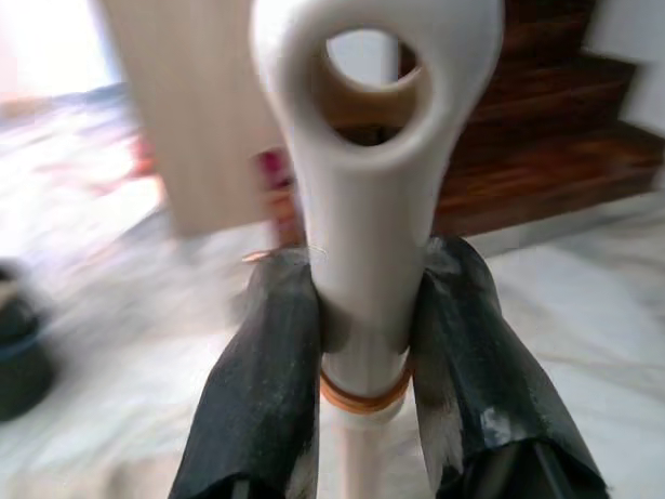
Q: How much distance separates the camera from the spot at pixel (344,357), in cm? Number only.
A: 9.0
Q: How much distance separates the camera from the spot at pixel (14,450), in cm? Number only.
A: 89.3
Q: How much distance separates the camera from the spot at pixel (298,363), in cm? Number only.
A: 6.4
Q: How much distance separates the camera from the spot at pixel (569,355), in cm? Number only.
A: 94.1
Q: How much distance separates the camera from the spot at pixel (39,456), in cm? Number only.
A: 87.9
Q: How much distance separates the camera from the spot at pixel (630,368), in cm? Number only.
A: 91.0
